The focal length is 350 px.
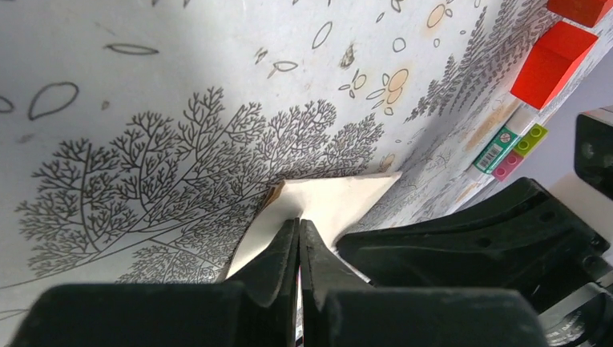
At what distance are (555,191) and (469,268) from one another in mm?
78

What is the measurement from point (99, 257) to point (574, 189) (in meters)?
0.242

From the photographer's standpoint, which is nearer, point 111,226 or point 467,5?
point 111,226

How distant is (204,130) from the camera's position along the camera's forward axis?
81 millimetres

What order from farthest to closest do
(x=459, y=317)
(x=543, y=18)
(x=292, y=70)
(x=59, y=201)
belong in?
(x=543, y=18) → (x=292, y=70) → (x=59, y=201) → (x=459, y=317)

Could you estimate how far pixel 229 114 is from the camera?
0.083m

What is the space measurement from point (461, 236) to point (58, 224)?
187 mm

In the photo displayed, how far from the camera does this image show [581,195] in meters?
0.198

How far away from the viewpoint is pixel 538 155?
63.9cm

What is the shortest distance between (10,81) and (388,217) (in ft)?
0.808

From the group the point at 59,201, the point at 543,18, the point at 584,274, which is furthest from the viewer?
the point at 543,18

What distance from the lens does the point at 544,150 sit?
62.8 centimetres

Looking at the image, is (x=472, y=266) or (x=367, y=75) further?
(x=472, y=266)

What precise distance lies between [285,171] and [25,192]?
0.072 meters

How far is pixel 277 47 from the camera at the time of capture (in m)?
0.080

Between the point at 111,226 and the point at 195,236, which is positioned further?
the point at 195,236

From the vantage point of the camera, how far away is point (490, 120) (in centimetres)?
28.3

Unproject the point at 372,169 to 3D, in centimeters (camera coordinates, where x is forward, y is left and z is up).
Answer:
(17.3, -3.3, 0.2)

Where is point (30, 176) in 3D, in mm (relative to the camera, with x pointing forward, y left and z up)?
(60, 49, -1)

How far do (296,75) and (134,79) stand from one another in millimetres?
41

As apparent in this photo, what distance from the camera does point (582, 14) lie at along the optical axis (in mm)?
175

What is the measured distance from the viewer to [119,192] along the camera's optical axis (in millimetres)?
76

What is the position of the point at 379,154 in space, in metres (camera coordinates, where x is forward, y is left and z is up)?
(0.166, -0.035, 0.009)
